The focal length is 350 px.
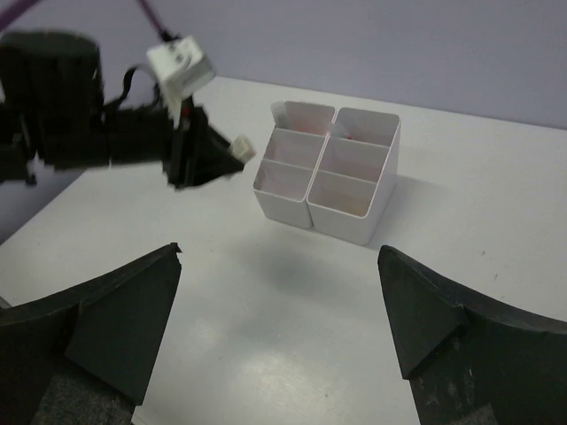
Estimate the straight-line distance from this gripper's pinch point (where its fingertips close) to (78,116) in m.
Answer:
0.249

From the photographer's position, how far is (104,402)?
3.58 inches

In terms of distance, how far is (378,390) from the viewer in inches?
15.68

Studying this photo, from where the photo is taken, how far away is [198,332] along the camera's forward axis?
48.8 centimetres

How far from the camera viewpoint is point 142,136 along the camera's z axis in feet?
1.115

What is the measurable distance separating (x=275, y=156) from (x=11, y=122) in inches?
14.26

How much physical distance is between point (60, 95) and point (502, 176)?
23.28 inches

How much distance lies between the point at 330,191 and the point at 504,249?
25.4 centimetres

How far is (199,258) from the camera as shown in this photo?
1.867ft

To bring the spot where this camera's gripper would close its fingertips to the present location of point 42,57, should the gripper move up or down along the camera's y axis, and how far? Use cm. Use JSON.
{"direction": "up", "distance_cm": 13.3}

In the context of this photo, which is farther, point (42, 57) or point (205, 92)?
point (205, 92)

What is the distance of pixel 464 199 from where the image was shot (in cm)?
53.7

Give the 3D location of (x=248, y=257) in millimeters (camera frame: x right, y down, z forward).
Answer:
(-68, 74, 551)

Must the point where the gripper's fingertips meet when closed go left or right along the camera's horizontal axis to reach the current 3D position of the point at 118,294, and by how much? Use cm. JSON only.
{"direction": "left", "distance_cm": 4.3}

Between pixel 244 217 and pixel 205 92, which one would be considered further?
pixel 205 92

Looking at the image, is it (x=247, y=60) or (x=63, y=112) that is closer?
(x=63, y=112)

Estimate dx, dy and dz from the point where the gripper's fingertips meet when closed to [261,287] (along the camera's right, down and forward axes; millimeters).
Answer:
(-38, 94, 363)

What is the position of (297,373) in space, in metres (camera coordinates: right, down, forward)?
(0.007, 0.202, 0.428)

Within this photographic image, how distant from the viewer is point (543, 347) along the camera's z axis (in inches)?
2.04

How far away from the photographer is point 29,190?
74.0cm

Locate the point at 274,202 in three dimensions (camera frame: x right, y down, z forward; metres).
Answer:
(-0.027, -0.012, 0.543)

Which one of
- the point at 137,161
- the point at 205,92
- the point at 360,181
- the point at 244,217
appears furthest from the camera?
the point at 205,92

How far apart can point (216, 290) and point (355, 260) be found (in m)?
0.213

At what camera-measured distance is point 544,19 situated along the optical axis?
19.29 inches

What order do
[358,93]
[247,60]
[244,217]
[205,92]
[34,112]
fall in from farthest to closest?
[205,92]
[247,60]
[358,93]
[244,217]
[34,112]

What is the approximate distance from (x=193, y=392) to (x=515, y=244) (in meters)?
0.471

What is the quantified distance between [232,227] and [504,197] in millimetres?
434
